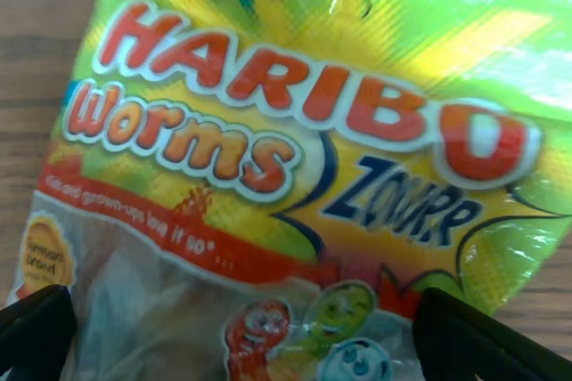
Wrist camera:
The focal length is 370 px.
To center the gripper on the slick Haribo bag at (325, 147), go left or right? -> Right, that's it.
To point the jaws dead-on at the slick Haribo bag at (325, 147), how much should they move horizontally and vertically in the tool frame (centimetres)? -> Shift 2.0 cm right and 4.1 cm up.
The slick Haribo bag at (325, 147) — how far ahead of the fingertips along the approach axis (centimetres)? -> Something like 0.8 cm.
